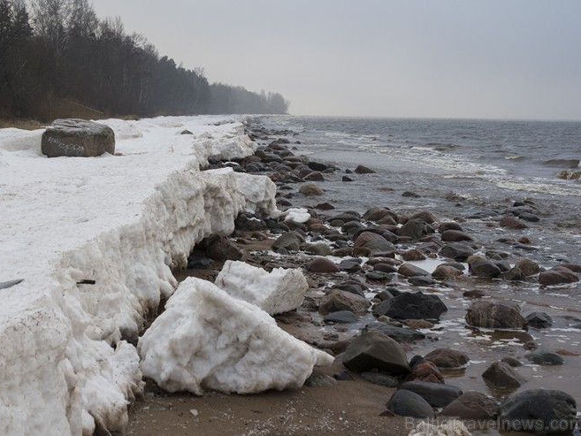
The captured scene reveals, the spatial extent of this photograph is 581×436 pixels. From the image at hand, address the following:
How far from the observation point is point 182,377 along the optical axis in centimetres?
393

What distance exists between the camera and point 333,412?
13.3 ft

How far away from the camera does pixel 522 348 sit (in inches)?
226

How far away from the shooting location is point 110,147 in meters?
13.0

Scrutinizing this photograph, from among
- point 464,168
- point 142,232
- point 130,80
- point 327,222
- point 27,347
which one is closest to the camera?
point 27,347

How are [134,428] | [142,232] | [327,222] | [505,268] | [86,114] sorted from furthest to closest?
[86,114] → [327,222] → [505,268] → [142,232] → [134,428]

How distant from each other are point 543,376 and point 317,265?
153 inches

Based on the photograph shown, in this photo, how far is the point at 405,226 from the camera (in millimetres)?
11568

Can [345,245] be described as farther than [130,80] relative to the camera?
No

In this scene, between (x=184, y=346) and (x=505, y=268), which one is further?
(x=505, y=268)

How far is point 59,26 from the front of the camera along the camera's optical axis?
158 feet

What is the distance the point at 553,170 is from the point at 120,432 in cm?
2714

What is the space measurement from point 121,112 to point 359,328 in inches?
1820

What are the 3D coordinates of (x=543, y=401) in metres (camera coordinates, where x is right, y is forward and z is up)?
(1.78, 4.17, -1.29)

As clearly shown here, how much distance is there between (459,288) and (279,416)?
4785 millimetres

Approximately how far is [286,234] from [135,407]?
20.7ft

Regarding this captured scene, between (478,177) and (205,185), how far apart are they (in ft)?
54.2

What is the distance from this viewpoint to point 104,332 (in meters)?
4.12

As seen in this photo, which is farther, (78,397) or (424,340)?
(424,340)

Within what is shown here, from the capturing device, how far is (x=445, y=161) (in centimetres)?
2985

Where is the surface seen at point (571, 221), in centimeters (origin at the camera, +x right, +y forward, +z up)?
(649, 1371, -8)

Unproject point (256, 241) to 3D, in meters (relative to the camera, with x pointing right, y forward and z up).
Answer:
(-0.58, 9.75, -0.40)

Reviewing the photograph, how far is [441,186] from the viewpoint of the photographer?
19.6m
